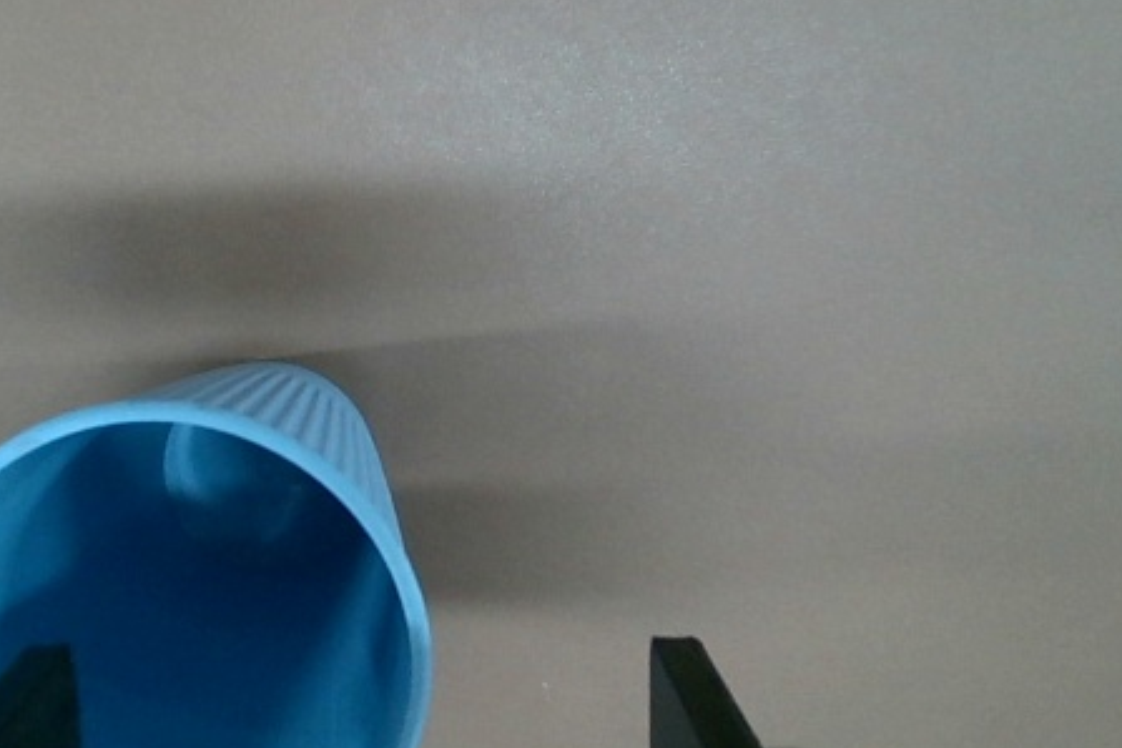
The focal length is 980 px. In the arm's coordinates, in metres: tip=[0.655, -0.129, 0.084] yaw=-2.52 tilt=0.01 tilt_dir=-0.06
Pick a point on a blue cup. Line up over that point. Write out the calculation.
Blue cup: at (197, 533)
Going straight down, the gripper lands at: (372, 596)
Gap right in the picture ≈ -0.049 m
Gap up in the picture ≈ -0.009 m (as if seen from straight overhead; perspective puts the point's pixel above the landing spot)
Picture right, in the arm's axes = (cos(yaw), sin(yaw)) = (cos(-2.52), sin(-2.52)) = (-0.813, -0.582)
Picture up, in the arm's axes = (-sin(yaw), cos(yaw)) = (0.582, -0.813)
Move = gap right × picture right + gap up × picture up = -0.049 × (-0.813, -0.582) + (-0.009) × (0.582, -0.813) = (0.035, 0.036) m
New position = tip + move = (0.655, -0.129) + (0.035, 0.036) = (0.690, -0.093) m
Length of the move = √(0.035² + 0.036²) = 0.050 m
Lined up before moving (within 0.02 m)? 0.050 ≥ 0.02, so no
